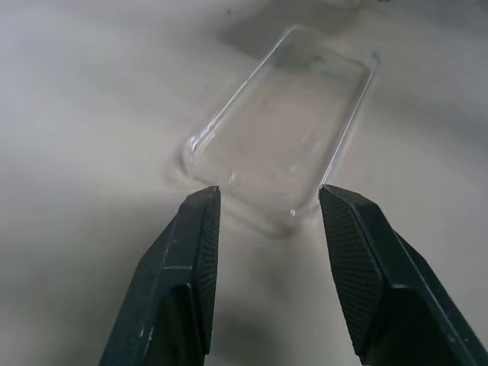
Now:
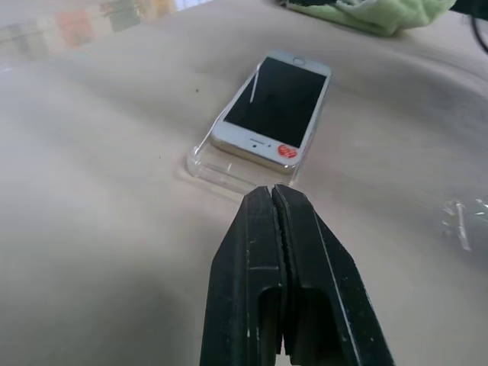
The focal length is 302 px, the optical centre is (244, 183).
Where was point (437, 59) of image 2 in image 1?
out of view
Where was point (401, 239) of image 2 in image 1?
[466, 154]
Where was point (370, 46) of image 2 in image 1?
out of view
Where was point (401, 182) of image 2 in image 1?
[458, 98]
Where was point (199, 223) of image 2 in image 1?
[261, 150]
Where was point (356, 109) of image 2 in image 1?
[399, 25]
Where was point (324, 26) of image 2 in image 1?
out of view
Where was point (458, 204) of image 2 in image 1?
out of view
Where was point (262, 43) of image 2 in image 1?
out of view
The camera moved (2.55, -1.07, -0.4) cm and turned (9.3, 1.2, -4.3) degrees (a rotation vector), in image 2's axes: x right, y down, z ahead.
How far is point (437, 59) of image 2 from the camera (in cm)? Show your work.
Match in image 1: out of view, so can't triangulate
Estimated depth ≈ 34.1 cm
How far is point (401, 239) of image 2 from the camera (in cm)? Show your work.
Match in image 1: (466, 154)
Lens distortion: small
Without the rotation = (466, 154) rotated by (-9.3, -1.2, 4.3) degrees = (457, 219)
Parallax in x = 457 − 401 = 56 px
Pixels from centre = 457 − 244 = 213 px
Depth = (focal length × move right − pixels from centre × move ahead) / parallax = (302 × 2.55 − 213 × (-0.4)) / 56 = (770.1 − (-85.2)) / 56 = 855.3 / 56 = 15.3 cm
